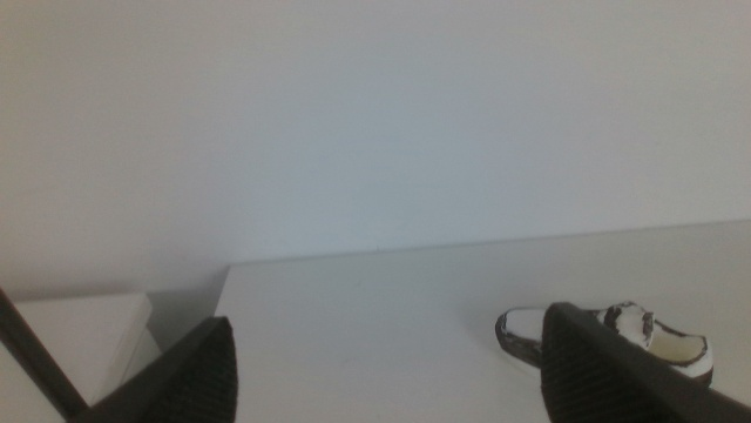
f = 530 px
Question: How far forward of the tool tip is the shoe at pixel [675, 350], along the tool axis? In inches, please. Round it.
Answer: 10 inches

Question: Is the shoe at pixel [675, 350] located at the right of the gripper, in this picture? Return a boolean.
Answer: true

